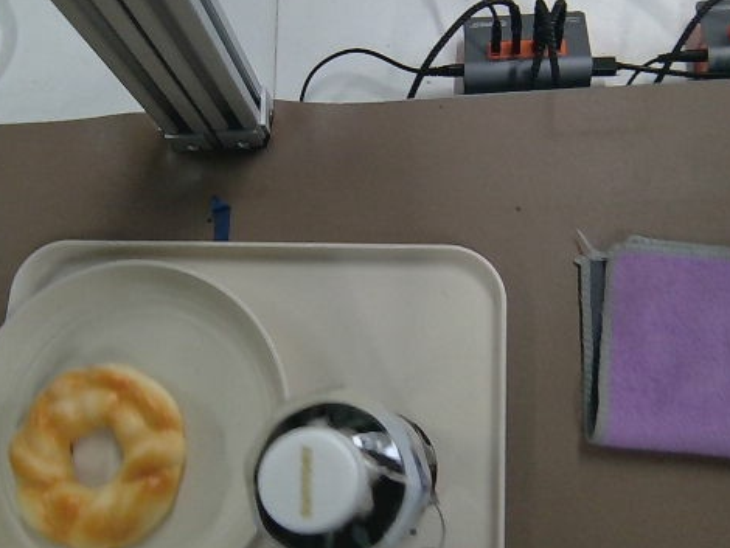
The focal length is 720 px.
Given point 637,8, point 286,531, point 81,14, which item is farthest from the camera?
point 637,8

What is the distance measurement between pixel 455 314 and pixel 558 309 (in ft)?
0.20

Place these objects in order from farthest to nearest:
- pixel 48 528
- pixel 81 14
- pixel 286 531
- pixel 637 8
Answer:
pixel 637 8
pixel 48 528
pixel 81 14
pixel 286 531

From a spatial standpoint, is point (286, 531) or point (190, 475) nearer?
point (286, 531)

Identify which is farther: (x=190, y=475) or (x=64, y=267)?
(x=64, y=267)

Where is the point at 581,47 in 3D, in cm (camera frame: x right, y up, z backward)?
(16.2, 17.0, -54.3)

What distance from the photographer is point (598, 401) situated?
15.86 inches

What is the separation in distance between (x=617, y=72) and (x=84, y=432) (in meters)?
0.46

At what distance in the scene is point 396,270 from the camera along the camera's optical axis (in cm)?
43.6

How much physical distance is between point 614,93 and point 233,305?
0.27 metres

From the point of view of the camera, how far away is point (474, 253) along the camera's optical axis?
0.42m

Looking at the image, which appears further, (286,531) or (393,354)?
(393,354)

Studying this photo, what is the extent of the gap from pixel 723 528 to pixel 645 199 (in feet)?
0.62

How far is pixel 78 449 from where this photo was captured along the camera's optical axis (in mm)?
417

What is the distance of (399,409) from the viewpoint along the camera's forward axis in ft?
1.36

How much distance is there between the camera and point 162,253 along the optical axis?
454mm

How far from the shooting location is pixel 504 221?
17.29 inches

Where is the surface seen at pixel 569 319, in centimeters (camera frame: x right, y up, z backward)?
(11.9, -2.6, -41.9)

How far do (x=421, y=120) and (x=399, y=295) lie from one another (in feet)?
0.38

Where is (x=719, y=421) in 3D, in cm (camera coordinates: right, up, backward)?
(18.6, -7.8, -37.9)

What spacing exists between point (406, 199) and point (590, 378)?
0.15 metres

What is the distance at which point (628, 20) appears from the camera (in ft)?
1.90

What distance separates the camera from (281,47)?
60.8 cm
